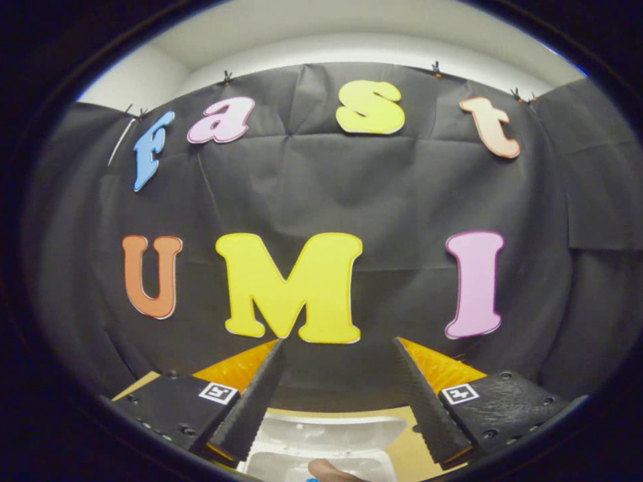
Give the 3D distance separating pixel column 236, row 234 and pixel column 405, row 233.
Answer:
Just about 38.9 cm.
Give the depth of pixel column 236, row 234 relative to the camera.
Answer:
About 48.4 cm.
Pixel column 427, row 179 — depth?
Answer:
44.5 cm, roughly.
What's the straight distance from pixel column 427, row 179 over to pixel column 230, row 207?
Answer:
Straight line: 48.2 cm.
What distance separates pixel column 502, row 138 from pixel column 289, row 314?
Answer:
Around 80.4 cm.
